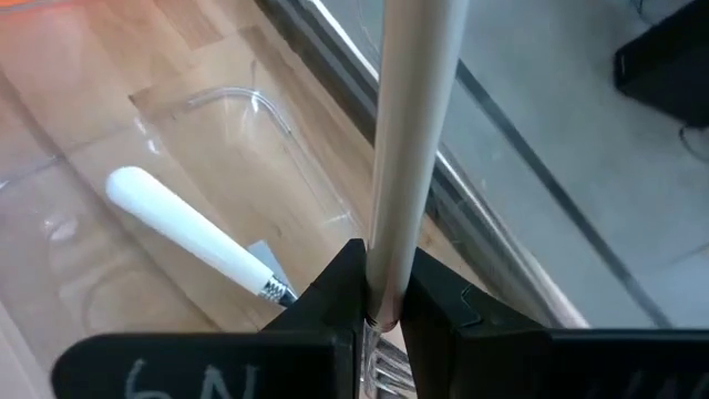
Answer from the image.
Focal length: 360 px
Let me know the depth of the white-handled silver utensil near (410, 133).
5.7 centimeters
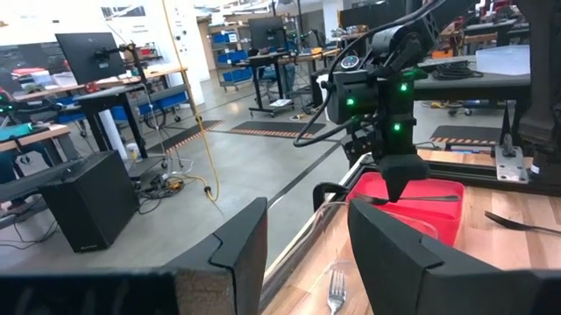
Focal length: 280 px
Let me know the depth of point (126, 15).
470.4 centimeters
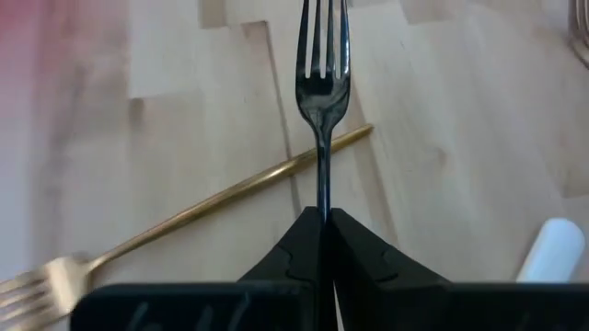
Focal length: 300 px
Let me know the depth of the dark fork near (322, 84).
11.4 centimeters
